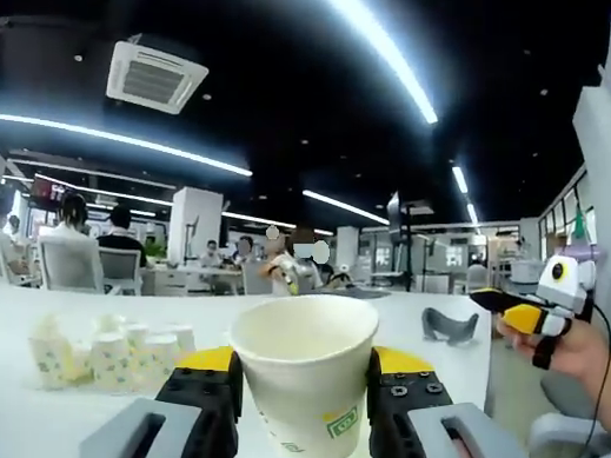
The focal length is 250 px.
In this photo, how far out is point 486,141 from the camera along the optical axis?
263.5cm

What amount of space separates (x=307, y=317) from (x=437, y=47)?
7.701ft

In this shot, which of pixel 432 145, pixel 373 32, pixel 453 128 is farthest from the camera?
pixel 432 145

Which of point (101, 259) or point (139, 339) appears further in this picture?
point (101, 259)

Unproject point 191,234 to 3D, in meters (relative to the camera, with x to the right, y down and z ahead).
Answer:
(-2.035, 0.095, 4.129)

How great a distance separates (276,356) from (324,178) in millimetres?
4656

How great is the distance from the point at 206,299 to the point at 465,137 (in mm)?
3450

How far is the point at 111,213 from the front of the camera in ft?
5.642

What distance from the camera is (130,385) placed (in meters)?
0.230

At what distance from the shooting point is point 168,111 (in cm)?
227.8

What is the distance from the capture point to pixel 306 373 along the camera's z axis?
0.077m

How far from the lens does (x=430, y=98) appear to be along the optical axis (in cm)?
214.2

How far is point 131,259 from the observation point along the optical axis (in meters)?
1.751

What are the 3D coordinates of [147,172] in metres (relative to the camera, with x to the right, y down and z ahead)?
(-3.509, -1.276, 4.665)

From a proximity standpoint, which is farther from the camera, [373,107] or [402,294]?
[373,107]

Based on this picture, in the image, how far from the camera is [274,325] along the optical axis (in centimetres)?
12.7

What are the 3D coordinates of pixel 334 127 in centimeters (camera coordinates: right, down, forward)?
(37.2, -130.2, 301.5)

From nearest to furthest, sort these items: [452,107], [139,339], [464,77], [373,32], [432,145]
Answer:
[139,339], [373,32], [464,77], [452,107], [432,145]

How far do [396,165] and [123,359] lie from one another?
165.19 inches

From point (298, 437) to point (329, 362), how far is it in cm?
5.5

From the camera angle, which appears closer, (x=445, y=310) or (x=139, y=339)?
(x=139, y=339)

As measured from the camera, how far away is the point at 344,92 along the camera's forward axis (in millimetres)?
2328

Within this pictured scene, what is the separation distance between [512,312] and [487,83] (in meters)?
2.684
